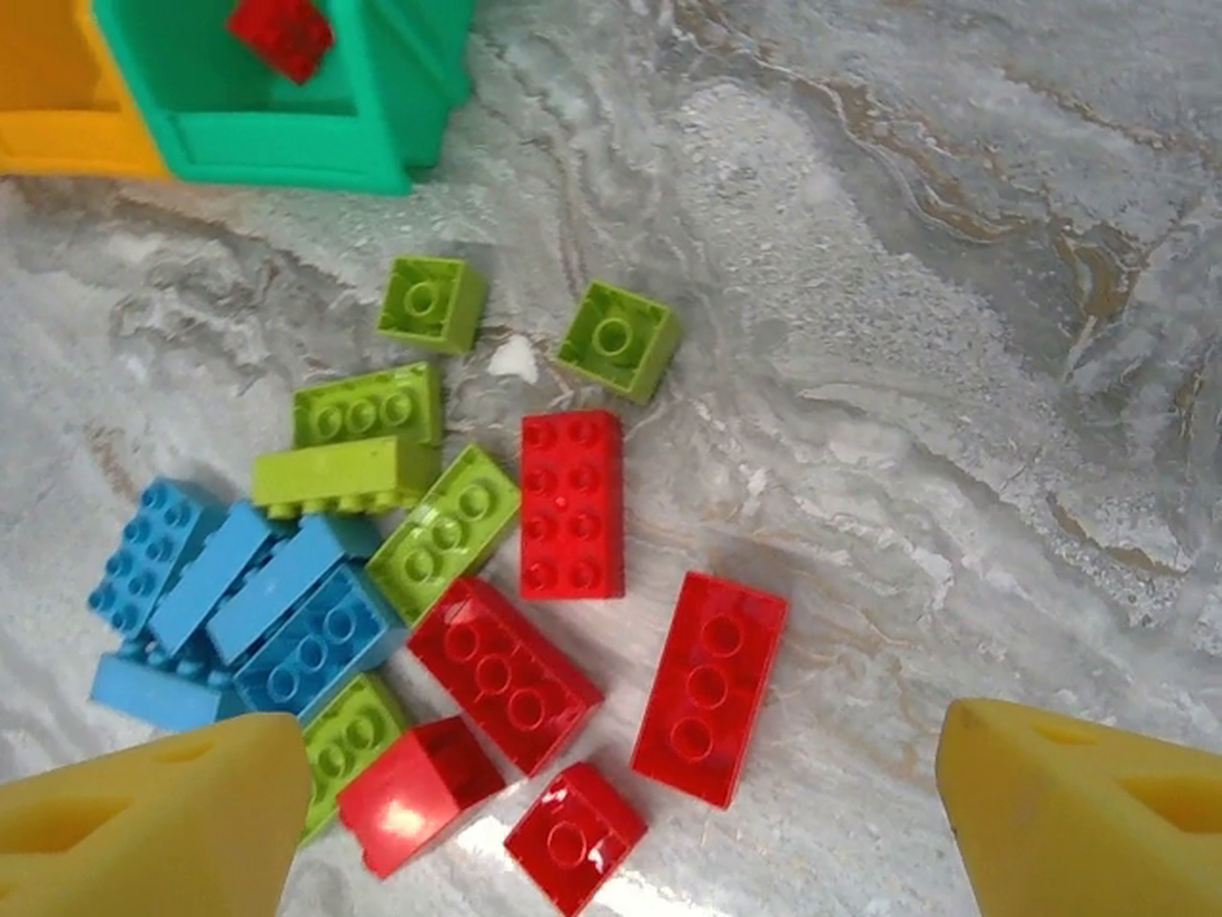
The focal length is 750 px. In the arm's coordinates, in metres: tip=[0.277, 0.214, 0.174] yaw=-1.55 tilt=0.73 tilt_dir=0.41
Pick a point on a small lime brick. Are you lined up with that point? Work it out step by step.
Small lime brick: pixel (434, 295)
Spot straight below the gripper: (772, 673)
Gap right in the image ~ -0.120 m
Gap up in the image ~ 0.141 m
Image right, in the arm's axes = (cos(yaw), sin(yaw)) = (cos(-1.55), sin(-1.55)) = (0.021, -1.000)
Image up, in the arm's axes = (-sin(yaw), cos(yaw)) = (1.000, 0.021)
Move = gap right * image right + gap up * image up = -0.120 * (0.021, -1.000) + 0.141 * (1.000, 0.021) = (0.138, 0.123) m
New position = tip + move = (0.277, 0.214) + (0.138, 0.123) = (0.415, 0.337) m
Distance to move = sqrt(0.138**2 + 0.123**2) = 0.185 m
Lined up (within 0.02 m)? 0.185 >= 0.02, so no
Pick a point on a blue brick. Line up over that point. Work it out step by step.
Blue brick: pixel (329, 539)
Spot straight below the gripper: (772, 673)
Gap right in the image ~ -0.151 m
Gap up in the image ~ 0.046 m
Image right, in the arm's axes = (cos(yaw), sin(yaw)) = (cos(-1.55), sin(-1.55)) = (0.021, -1.000)
Image up, in the arm's axes = (-sin(yaw), cos(yaw)) = (1.000, 0.021)
Move = gap right * image right + gap up * image up = -0.151 * (0.021, -1.000) + 0.046 * (1.000, 0.021) = (0.043, 0.152) m
New position = tip + move = (0.277, 0.214) + (0.043, 0.152) = (0.320, 0.366) m
Distance to move = sqrt(0.043**2 + 0.152**2) = 0.158 m
Lined up before moving (within 0.02 m)? 0.158 >= 0.02, so no
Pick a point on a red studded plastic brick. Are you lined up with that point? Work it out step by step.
Red studded plastic brick: pixel (722, 639)
Spot straight below the gripper: (772, 673)
Gap right in the image ~ -0.015 m
Gap up in the image ~ 0.010 m
Image right, in the arm's axes = (cos(yaw), sin(yaw)) = (cos(-1.55), sin(-1.55)) = (0.021, -1.000)
Image up, in the arm's axes = (-sin(yaw), cos(yaw)) = (1.000, 0.021)
Move = gap right * image right + gap up * image up = -0.015 * (0.021, -1.000) + 0.010 * (1.000, 0.021) = (0.010, 0.015) m
New position = tip + move = (0.277, 0.214) + (0.010, 0.015) = (0.287, 0.229) m
Distance to move = sqrt(0.010**2 + 0.015**2) = 0.018 m
Lined up (within 0.02 m)? 0.018 < 0.02, so yes
